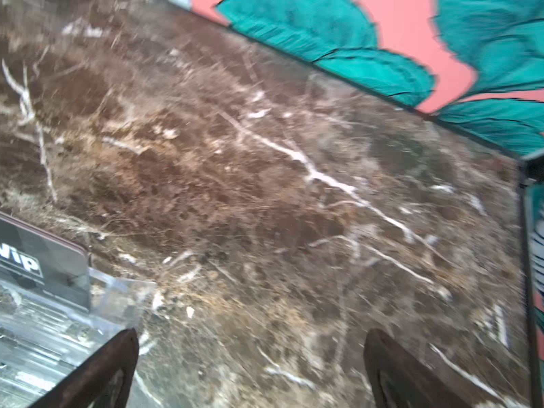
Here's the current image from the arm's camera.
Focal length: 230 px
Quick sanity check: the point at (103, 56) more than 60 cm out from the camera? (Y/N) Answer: N.
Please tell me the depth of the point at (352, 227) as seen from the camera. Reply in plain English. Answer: 27.1 cm.
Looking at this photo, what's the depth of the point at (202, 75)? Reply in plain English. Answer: It's roughly 28.3 cm from the lens.
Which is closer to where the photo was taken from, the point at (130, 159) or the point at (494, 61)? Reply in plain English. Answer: The point at (130, 159) is nearer.
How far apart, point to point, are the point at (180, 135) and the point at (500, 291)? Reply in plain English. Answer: It's about 40.9 cm.
